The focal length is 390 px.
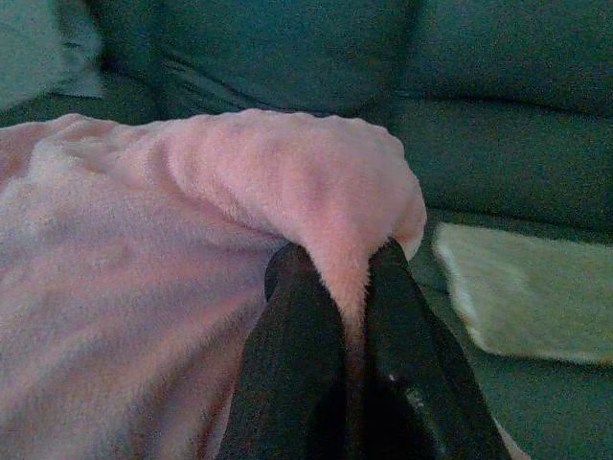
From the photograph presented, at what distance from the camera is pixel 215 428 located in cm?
7.4

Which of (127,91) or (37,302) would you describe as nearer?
(37,302)

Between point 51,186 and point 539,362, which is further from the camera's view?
point 539,362

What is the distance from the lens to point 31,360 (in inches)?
3.05

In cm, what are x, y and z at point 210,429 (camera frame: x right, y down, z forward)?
(-1.8, 3.9, 7.4)

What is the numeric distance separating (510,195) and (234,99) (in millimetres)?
633

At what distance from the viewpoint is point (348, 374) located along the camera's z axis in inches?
2.51

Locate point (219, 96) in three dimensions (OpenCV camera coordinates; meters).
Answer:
(-0.182, -0.274, 0.814)

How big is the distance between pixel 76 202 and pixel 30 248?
0.053ft

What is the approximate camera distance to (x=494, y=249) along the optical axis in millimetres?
617

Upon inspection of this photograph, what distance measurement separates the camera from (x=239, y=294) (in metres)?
0.10

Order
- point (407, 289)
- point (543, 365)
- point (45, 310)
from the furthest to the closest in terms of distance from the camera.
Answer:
point (543, 365) > point (45, 310) > point (407, 289)

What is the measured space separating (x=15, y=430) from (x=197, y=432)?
0.03 meters

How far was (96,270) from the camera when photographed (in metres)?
0.10

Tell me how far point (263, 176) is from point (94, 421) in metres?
0.06

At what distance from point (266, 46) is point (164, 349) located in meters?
0.78

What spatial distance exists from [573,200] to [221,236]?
3.174 ft

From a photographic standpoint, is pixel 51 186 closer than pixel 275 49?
Yes

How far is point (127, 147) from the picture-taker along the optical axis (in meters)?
0.14

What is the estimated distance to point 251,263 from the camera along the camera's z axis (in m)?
0.10

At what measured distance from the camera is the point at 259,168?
0.09 m

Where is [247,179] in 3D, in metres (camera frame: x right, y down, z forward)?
(-0.014, -0.011, 0.092)

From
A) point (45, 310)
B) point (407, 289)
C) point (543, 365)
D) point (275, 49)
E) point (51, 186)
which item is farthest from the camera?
point (275, 49)
